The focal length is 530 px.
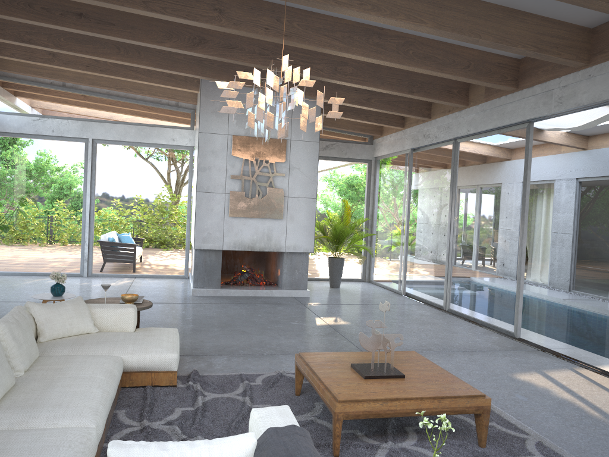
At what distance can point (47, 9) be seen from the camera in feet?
21.0

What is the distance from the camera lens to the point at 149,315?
697cm

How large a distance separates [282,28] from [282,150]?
3.16m

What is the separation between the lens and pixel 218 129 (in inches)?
342

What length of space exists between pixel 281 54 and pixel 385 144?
4321 mm

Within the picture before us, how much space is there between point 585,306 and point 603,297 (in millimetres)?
1219

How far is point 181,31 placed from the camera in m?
6.76

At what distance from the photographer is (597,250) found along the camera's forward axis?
35.7 ft

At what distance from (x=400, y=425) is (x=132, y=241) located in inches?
316

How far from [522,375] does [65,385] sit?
13.3 feet

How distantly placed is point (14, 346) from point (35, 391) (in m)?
0.42

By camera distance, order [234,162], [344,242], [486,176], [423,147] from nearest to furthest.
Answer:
[486,176] < [234,162] < [423,147] < [344,242]

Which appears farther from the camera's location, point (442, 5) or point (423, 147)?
point (423, 147)

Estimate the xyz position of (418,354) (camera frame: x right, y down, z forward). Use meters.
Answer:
(0.93, 1.03, 4.32)

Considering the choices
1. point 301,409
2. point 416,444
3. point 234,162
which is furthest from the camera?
point 234,162

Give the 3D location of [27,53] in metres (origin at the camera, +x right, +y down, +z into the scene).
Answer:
(-4.41, -2.78, 8.40)

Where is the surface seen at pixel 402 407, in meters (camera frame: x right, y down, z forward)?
(0.60, 1.10, 3.24)

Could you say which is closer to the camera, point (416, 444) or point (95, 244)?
point (416, 444)

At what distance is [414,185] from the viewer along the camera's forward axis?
9.77 meters

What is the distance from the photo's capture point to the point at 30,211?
1004cm

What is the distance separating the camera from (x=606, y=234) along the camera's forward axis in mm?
10667

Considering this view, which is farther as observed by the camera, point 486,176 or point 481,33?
point 486,176

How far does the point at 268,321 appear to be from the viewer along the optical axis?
23.0 feet
